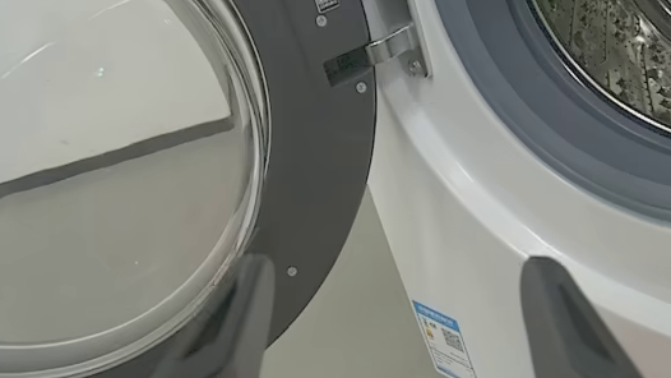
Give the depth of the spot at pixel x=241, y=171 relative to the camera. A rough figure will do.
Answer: 0.41 m, roughly.
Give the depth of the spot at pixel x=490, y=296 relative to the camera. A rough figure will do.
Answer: 0.51 m, roughly.
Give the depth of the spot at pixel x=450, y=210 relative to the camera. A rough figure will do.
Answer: 0.48 m, roughly.
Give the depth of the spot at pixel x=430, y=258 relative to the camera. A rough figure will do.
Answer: 0.55 m, roughly.
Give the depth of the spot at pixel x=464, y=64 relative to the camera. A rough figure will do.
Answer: 0.41 m, roughly.
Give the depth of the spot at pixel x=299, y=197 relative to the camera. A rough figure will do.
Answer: 0.44 m, roughly.
